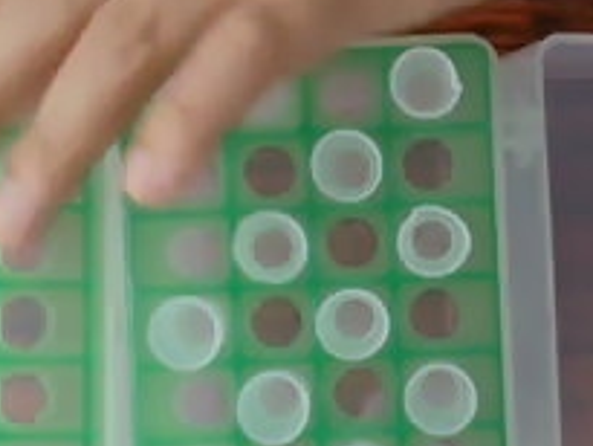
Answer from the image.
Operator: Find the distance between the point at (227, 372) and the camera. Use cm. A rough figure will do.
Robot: 29 centimetres
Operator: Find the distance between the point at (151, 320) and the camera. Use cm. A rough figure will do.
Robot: 29 centimetres
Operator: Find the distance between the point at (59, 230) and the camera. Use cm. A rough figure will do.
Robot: 30 centimetres
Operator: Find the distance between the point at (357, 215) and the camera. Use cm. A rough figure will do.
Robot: 29 centimetres
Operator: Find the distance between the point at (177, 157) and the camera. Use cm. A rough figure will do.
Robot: 27 centimetres
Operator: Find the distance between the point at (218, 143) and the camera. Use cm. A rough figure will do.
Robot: 28 centimetres
